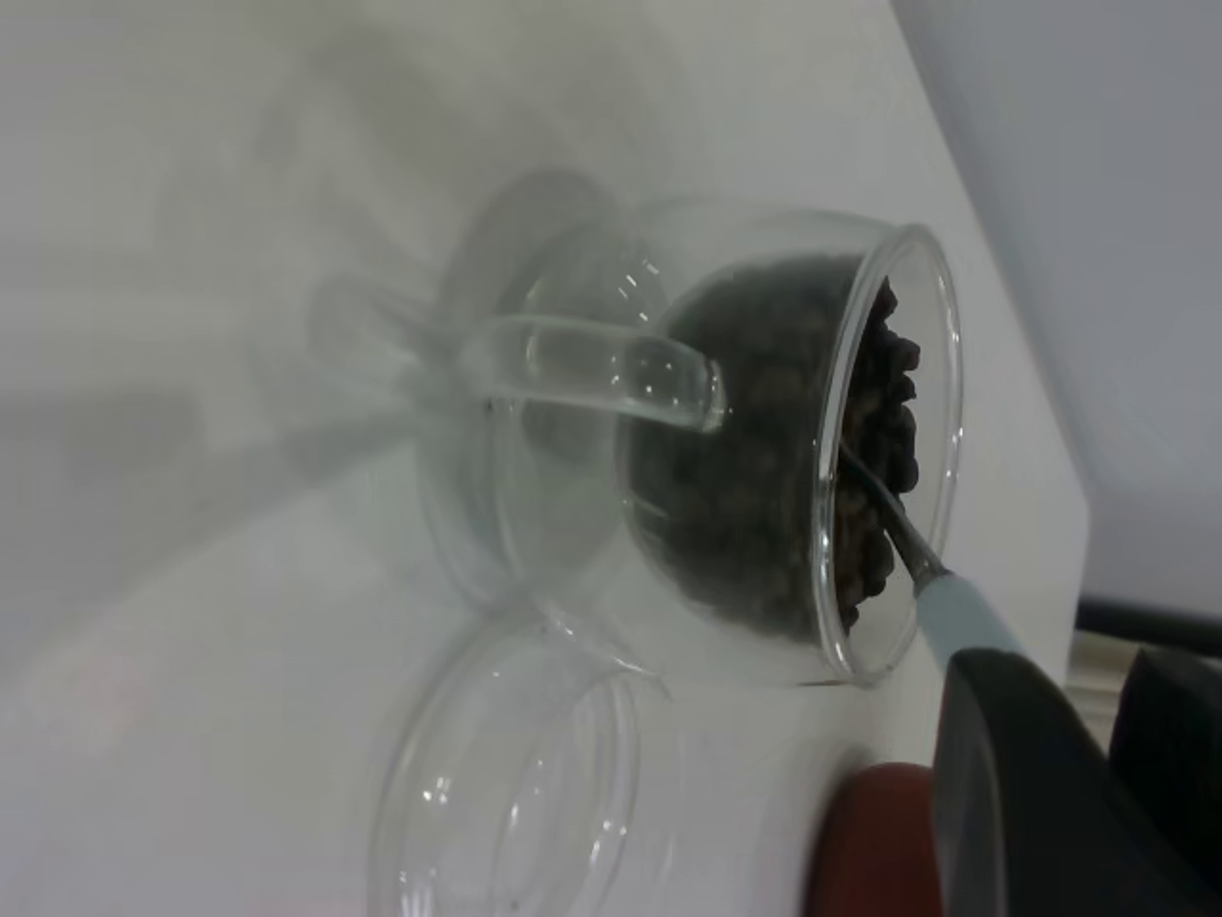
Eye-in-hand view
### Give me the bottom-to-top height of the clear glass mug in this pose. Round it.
Its top is 8 centimeters up.

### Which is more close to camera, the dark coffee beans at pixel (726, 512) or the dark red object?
It's the dark coffee beans.

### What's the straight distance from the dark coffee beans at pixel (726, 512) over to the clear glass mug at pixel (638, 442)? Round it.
Just about 2 centimeters.

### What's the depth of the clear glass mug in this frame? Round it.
Depth: 22 centimeters.

